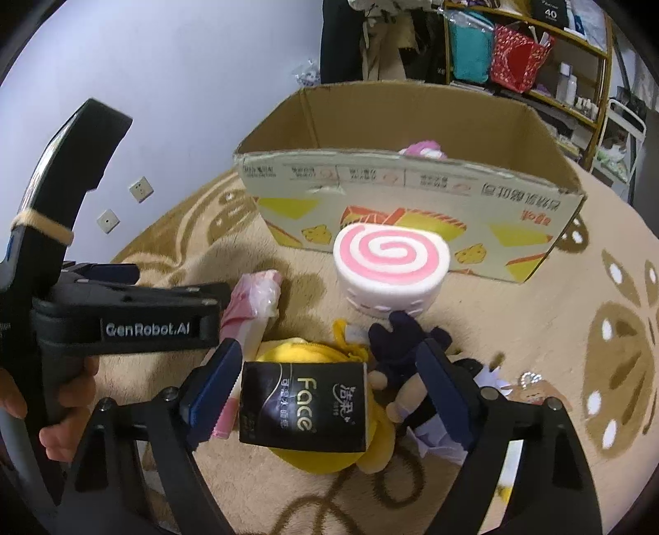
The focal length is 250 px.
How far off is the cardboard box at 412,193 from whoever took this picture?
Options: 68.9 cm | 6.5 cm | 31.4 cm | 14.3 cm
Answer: 14.3 cm
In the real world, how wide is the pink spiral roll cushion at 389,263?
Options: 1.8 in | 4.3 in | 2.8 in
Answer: 2.8 in
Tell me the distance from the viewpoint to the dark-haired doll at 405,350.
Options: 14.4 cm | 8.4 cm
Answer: 14.4 cm
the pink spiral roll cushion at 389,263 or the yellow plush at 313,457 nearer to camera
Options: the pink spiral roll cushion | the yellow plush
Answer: the yellow plush
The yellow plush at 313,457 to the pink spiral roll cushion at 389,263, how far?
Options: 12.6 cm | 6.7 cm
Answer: 12.6 cm
